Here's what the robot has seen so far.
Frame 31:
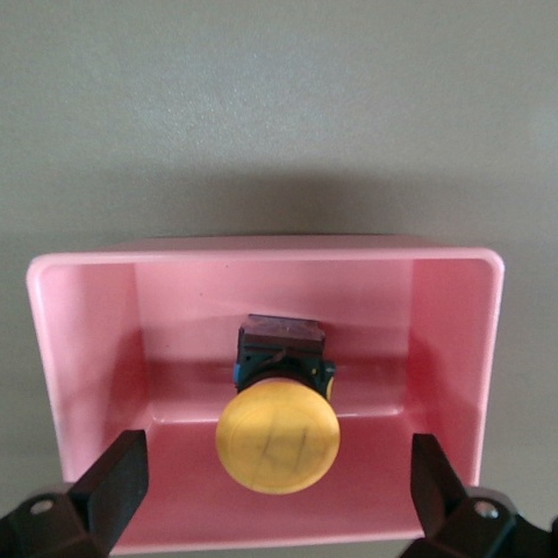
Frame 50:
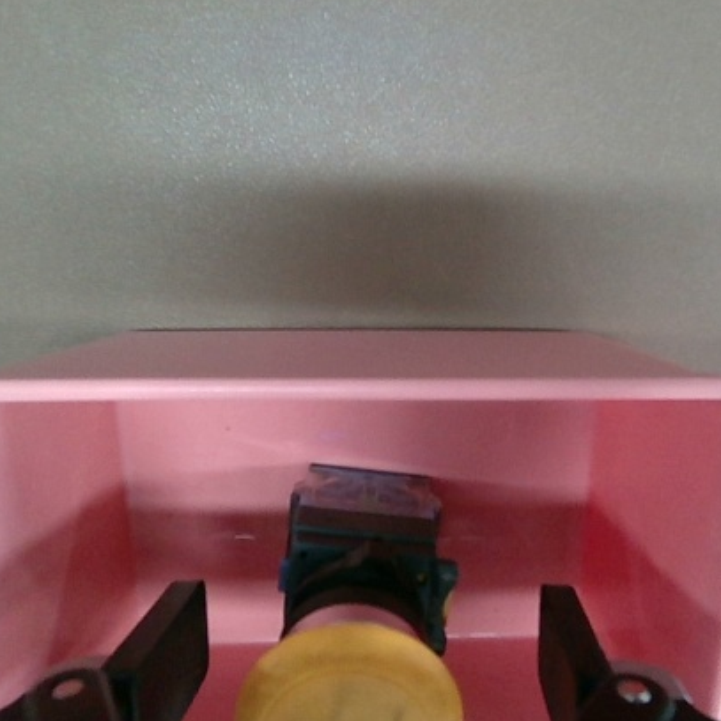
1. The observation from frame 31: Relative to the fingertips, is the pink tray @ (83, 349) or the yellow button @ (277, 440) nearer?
yellow button
